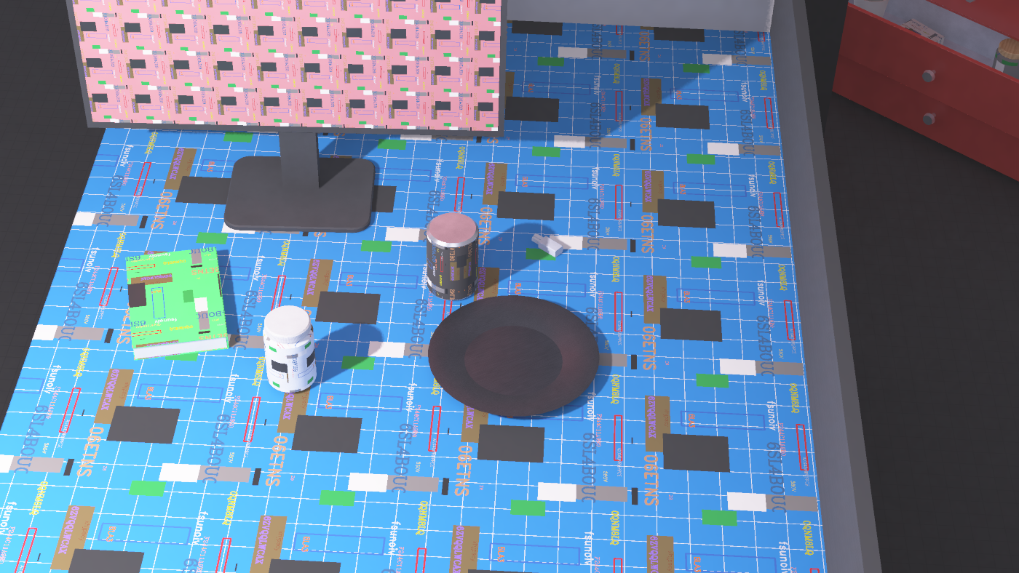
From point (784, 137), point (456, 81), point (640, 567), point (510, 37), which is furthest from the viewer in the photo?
point (510, 37)

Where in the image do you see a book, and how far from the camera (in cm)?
[175, 303], 249.9 cm

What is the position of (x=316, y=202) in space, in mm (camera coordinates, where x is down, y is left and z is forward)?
(-127, 292, 2690)

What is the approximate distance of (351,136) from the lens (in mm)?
2828

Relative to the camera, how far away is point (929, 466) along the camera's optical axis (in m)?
3.343

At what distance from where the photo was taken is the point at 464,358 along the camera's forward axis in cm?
246.1

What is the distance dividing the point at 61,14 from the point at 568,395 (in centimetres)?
243.7

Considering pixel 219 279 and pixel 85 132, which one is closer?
pixel 219 279

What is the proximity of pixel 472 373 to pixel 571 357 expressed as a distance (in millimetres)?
140

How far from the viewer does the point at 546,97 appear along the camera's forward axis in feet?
9.564

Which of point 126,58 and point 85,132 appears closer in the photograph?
point 126,58

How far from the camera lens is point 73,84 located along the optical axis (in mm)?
4159

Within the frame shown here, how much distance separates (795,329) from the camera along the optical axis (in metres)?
2.525

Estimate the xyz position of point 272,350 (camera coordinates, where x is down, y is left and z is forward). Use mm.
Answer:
(86, 315, 2357)

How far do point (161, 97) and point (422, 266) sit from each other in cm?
45.2

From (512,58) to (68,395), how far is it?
1000 mm

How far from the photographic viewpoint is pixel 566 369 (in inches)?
96.35

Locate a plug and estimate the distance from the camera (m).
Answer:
[548, 245], 2.626 m

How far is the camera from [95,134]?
13.202 feet
